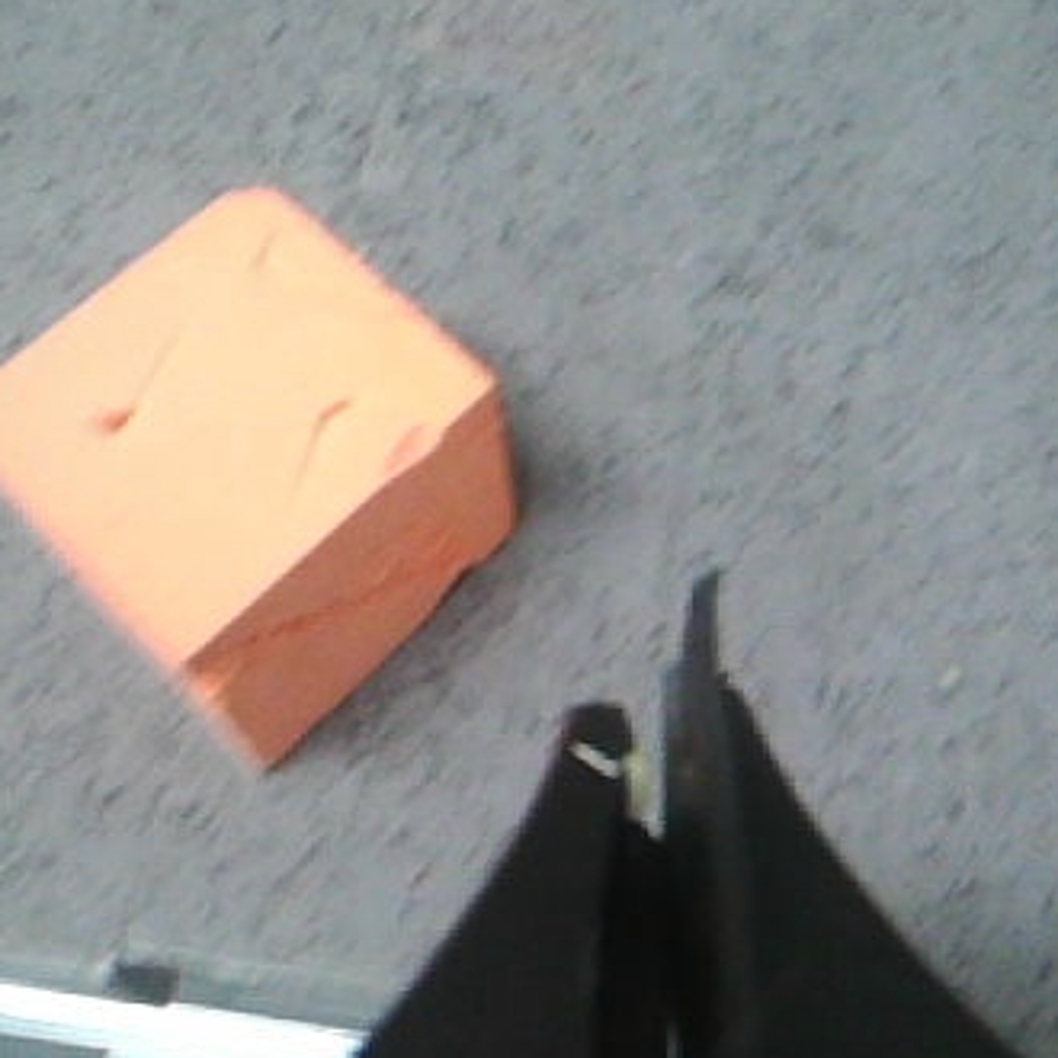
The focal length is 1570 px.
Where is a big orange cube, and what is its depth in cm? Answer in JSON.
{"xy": [245, 440], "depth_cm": 24.3}
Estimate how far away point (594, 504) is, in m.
0.30
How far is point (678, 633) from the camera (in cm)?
29.1
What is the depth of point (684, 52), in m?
0.36
